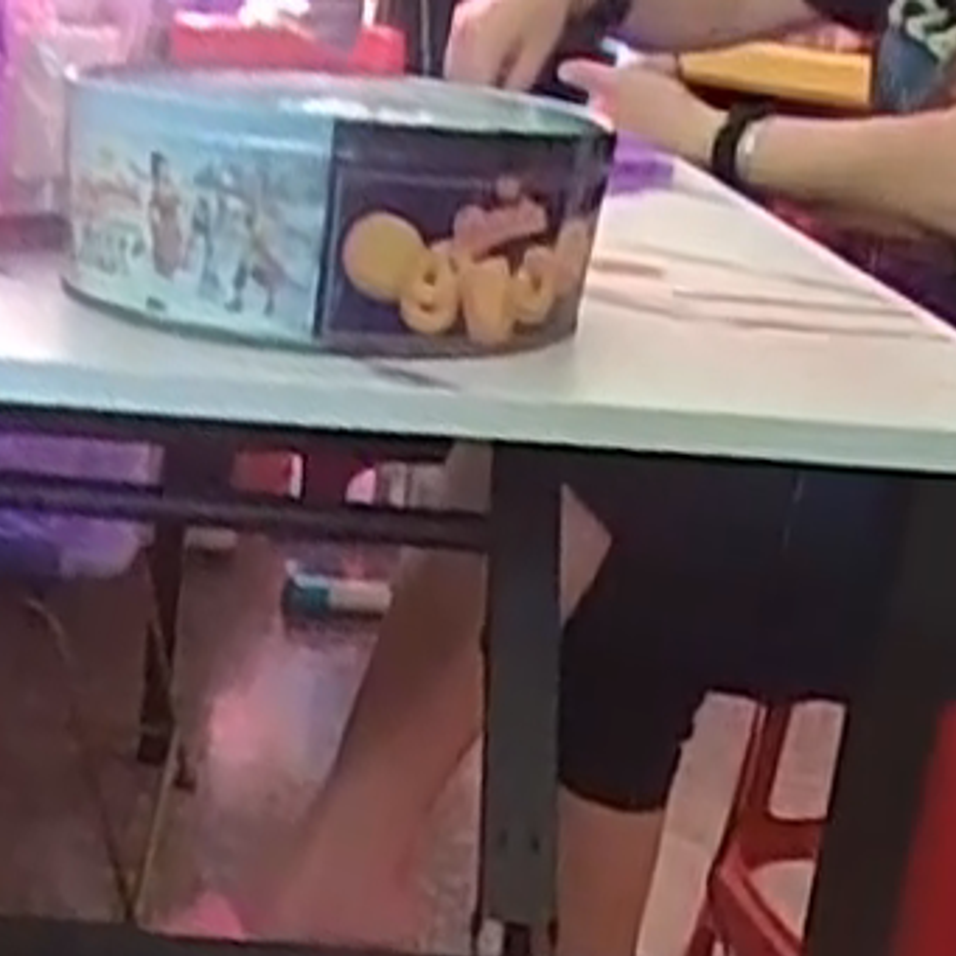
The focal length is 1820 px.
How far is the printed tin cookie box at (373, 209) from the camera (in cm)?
68.0
